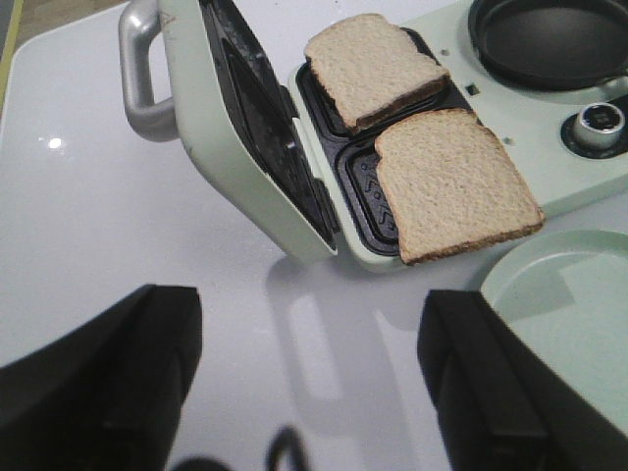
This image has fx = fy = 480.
the slice at 456,191 - width ... 10.1 centimetres
camera depth of the silver handle at 151,120 ... 28.4 centimetres
